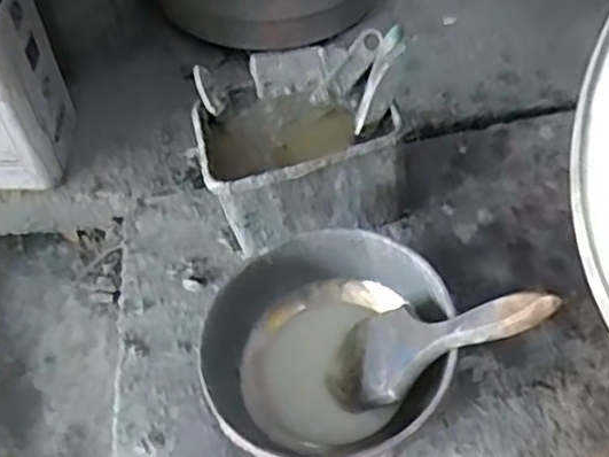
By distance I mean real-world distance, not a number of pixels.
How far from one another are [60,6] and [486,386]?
1.774ft

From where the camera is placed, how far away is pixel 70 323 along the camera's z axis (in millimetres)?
712

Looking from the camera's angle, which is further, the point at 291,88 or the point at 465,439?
the point at 291,88

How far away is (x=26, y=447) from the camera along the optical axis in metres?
0.646

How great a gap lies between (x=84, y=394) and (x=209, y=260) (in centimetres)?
16.1

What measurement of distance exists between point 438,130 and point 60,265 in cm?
38.7

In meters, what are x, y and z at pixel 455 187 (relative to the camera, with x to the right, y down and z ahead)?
(0.130, -0.035, 0.656)

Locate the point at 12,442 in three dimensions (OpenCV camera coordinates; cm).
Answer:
(-24.4, 17.9, 64.9)

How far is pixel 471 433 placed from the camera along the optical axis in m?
0.533

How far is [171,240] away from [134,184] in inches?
3.38

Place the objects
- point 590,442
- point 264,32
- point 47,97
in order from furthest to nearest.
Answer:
1. point 264,32
2. point 47,97
3. point 590,442

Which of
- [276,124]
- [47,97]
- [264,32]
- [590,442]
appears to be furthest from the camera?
[264,32]

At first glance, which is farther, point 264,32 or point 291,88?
point 264,32

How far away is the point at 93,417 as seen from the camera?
0.657 metres

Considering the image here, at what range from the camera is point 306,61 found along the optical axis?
1.978 ft

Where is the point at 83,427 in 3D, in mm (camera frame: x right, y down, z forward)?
(-186, 168, 653)

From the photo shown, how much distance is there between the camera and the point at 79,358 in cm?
69.0

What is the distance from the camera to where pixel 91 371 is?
0.681 metres

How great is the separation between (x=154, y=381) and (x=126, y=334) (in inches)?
2.02

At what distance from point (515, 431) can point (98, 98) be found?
530 mm

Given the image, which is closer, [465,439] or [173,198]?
[465,439]

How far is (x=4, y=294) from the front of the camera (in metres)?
0.740

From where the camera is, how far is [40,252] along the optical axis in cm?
76.7
